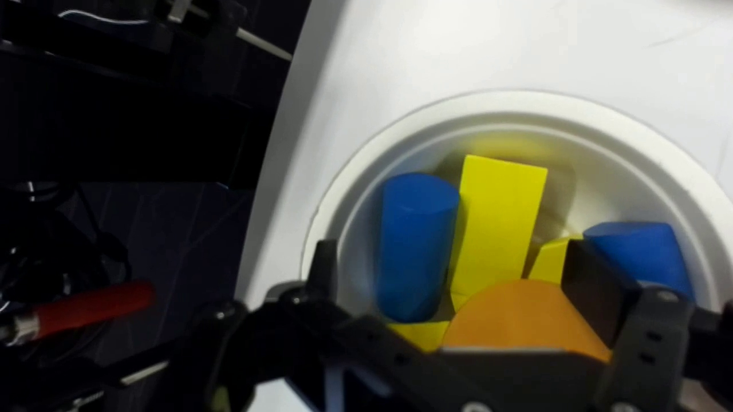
Prompt: How far into the scene is the yellow block near (499, 222), counting from the camera? Answer in a sentence.
Response: Relative to the camera, the yellow block near (499, 222) sits at a depth of 16.6 centimetres.

Prompt: depth from camera for the blue cylinder near (415, 251)
Answer in a sentence.
Response: The estimated depth of the blue cylinder near (415, 251) from the camera is 16.2 centimetres.

Prompt: What distance separates point (487, 321) from the camera? Answer in a sentence.
Response: The depth of point (487, 321) is 14.8 centimetres.

Prompt: From this vantage point, how far off is point (507, 34)? Answer in a sentence.
Response: In this image, the depth of point (507, 34) is roughly 19.7 centimetres.

